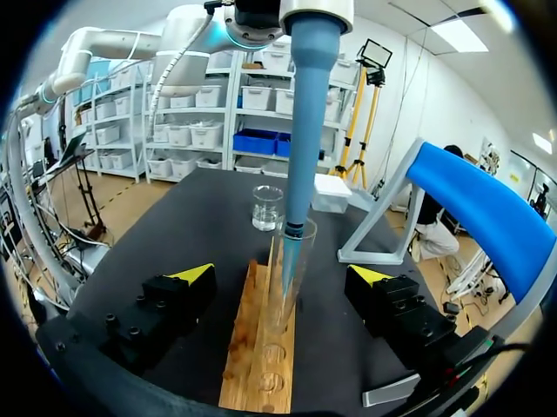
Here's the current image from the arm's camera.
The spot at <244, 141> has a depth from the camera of 1.67 metres.
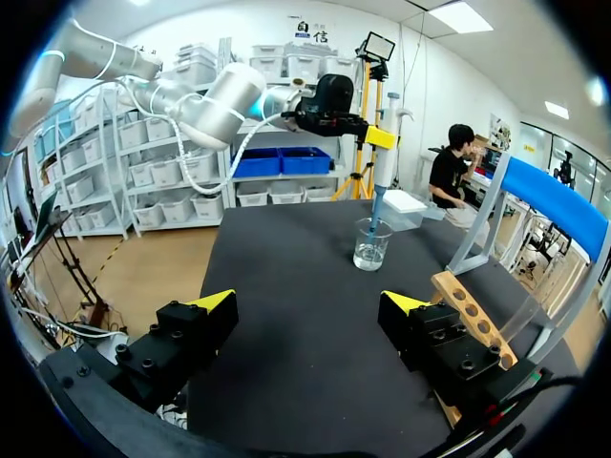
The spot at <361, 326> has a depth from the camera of 0.26 metres.
